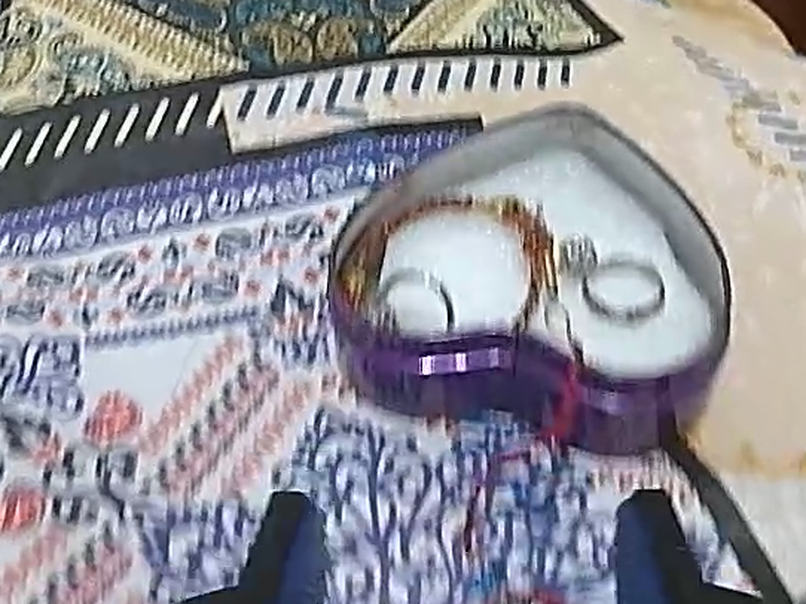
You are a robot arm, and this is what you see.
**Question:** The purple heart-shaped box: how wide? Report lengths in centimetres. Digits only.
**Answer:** 10.0

